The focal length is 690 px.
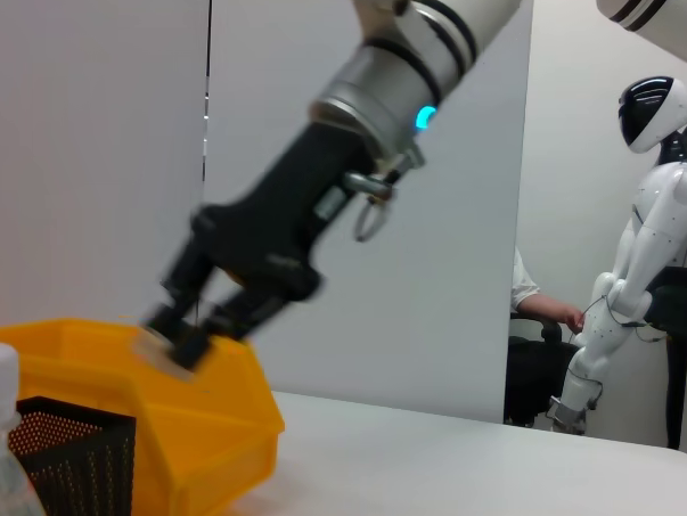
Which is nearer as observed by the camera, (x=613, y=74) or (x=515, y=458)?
(x=515, y=458)

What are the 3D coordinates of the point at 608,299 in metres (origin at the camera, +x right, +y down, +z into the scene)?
(0.695, 0.108, 1.847)

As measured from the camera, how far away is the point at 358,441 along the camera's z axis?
2.256 ft

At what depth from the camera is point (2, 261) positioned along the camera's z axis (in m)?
0.60

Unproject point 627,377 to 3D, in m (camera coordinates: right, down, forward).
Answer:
(0.940, 0.398, 2.338)

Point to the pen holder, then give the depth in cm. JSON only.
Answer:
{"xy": [70, 469], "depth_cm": 31.1}

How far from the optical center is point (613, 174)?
7.548ft

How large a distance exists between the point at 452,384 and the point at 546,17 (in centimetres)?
186.1

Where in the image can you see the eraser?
(157, 349)

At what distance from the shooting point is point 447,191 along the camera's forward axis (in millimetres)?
811

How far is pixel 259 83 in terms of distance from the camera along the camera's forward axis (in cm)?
85.9

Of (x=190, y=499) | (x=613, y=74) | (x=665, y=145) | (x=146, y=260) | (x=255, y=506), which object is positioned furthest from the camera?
(x=613, y=74)

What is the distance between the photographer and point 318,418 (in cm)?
75.8

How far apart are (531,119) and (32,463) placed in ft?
7.44

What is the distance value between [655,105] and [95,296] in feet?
5.41

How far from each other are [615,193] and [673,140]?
0.42 metres

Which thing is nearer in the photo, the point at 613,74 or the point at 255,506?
the point at 255,506

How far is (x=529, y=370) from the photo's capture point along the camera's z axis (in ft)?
6.97

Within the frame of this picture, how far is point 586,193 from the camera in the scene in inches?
91.56
